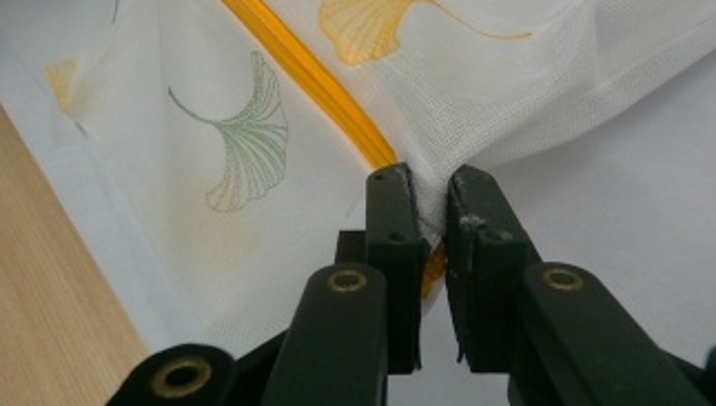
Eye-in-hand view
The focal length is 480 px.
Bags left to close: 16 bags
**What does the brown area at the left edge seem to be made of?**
It seems to be made of wood, or something with a wood-grain finish.

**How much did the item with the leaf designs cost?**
I can't tell its price from the photo.

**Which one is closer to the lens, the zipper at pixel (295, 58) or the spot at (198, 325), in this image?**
The zipper at pixel (295, 58) sits closer.

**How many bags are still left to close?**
There are 16 bags left to close.

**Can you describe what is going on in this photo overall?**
A black gripper has its two jaws around part of a thin, pale mesh item with an orange zipper-like strip and leaf designs in green and yellow. The item lies on a white surface, and a light brown, wood-look area shows at the left edge.

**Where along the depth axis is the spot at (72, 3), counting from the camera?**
Roughly 26 cm.

